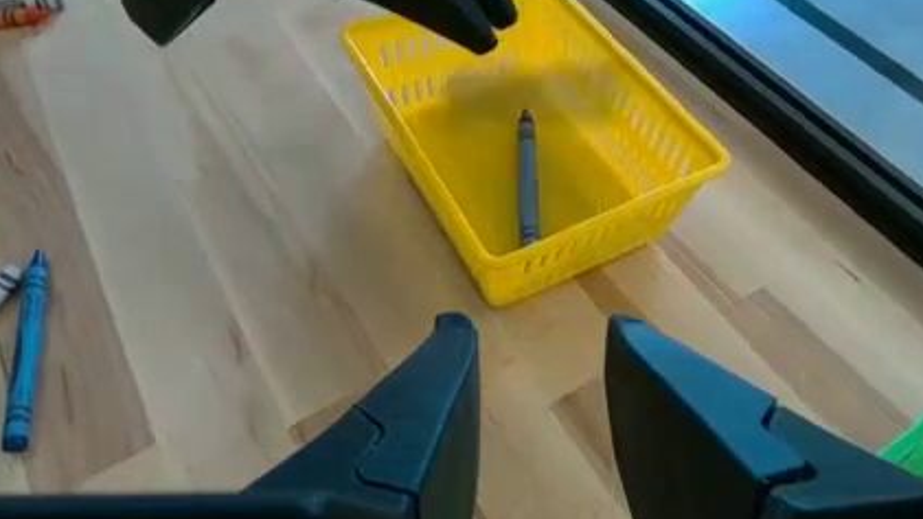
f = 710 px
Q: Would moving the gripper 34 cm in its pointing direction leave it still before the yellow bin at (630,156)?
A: No
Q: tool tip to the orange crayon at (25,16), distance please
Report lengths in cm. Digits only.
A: 43.6
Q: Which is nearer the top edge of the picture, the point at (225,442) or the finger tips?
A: The finger tips
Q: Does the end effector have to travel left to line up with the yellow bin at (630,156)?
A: No
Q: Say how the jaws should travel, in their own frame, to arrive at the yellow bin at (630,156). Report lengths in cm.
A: right by 5.7, down by 3.3 and forward by 23.0
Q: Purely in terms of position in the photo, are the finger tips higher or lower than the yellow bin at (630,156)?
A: Lower
